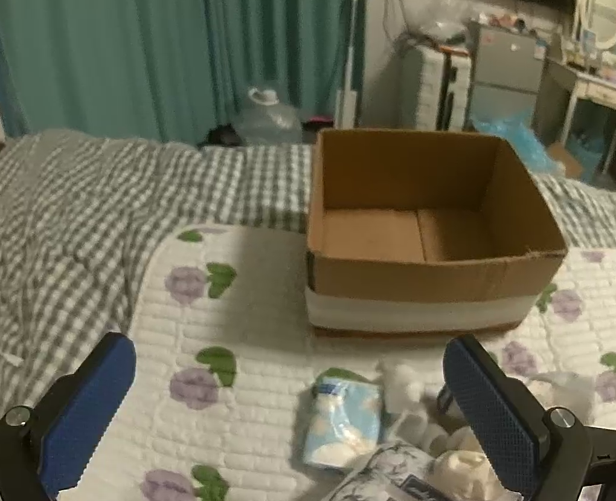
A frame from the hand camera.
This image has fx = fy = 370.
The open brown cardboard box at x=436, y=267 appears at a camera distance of 256 millimeters.
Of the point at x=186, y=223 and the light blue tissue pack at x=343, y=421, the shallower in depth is the light blue tissue pack at x=343, y=421.
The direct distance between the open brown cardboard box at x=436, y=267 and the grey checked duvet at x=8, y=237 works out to 566 millimeters.
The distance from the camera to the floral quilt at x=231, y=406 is 292 millimeters.
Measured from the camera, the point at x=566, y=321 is 338 millimeters away.
